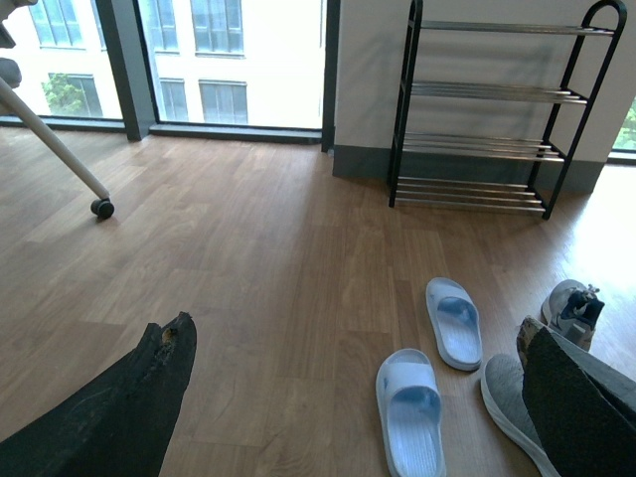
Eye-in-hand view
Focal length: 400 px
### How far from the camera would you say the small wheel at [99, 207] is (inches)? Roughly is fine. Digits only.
46

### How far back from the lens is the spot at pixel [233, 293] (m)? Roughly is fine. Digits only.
0.89

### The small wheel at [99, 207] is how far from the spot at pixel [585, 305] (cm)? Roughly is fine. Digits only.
124

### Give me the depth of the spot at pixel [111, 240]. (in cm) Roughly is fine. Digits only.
107

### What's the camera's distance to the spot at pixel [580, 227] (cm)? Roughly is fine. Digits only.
117

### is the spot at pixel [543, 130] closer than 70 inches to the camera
Yes.

